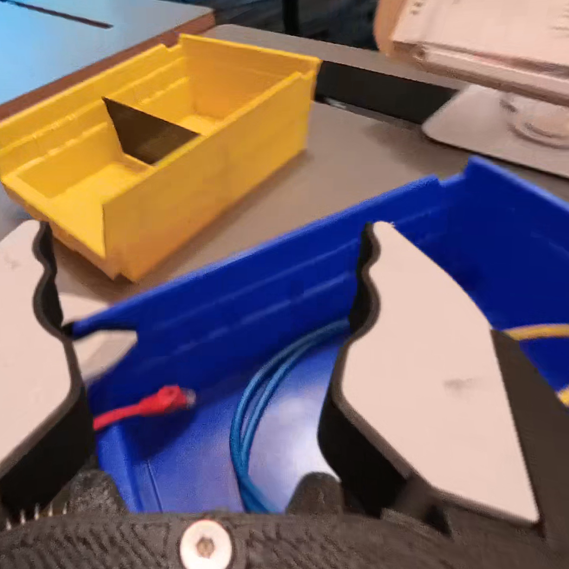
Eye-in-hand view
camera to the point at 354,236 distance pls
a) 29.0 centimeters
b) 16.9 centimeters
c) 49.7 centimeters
a
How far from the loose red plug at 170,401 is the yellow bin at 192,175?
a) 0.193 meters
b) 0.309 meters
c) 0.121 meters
a
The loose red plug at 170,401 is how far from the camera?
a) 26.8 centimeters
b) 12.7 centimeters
a
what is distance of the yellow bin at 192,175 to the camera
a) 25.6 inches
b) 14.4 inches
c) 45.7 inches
b
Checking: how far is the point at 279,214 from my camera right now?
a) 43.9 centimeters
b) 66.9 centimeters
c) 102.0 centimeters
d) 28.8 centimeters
a
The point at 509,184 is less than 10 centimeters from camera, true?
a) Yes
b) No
b
